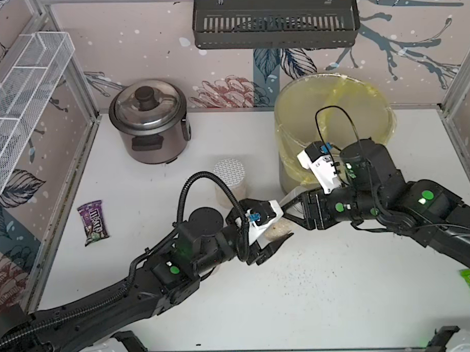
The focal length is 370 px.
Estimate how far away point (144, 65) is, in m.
1.153
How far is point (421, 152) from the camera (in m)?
1.116
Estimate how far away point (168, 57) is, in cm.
113.9
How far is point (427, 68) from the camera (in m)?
1.168
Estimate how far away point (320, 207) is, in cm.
61.8
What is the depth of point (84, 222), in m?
0.972
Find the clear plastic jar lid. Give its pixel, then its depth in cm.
(372, 266), 89.9 cm
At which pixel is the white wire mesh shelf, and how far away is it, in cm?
(46, 51), 95.1 cm
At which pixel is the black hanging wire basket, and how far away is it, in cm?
(221, 22), 95.6 cm
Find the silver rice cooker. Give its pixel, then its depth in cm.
(149, 116), 98.2 cm
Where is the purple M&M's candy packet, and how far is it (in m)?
(92, 213), 0.977 m
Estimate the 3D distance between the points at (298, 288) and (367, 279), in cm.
16.8
